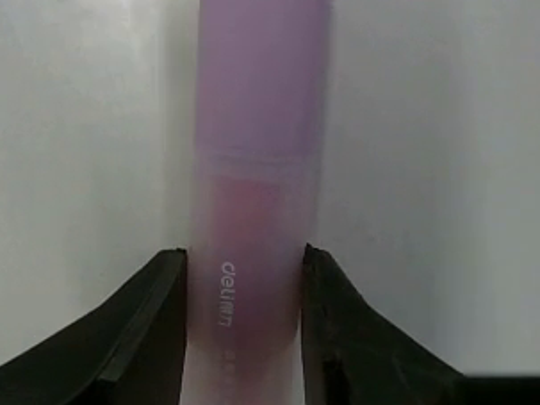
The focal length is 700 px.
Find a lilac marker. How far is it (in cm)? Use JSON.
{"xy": [261, 74], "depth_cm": 12.3}
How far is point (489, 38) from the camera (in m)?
0.15
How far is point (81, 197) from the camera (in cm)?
15.3
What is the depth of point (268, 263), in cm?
13.3
